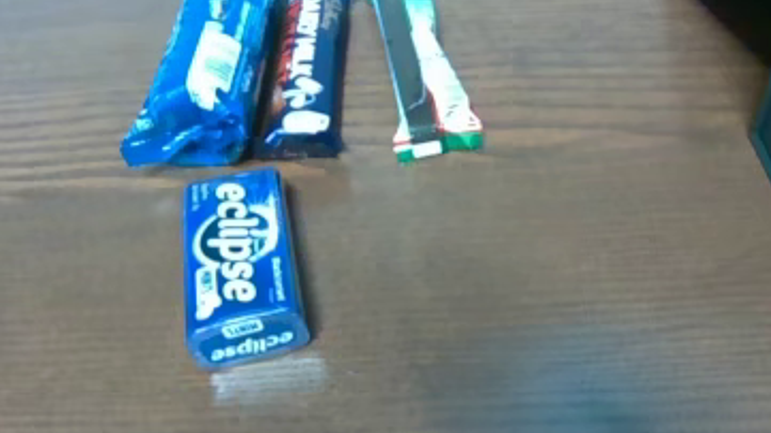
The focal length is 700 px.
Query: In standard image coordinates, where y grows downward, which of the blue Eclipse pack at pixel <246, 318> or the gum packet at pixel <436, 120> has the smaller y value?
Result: the gum packet
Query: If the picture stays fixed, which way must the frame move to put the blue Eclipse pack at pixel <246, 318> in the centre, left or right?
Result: left
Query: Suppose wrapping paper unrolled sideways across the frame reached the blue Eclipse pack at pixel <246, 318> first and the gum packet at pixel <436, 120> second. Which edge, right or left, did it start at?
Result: left
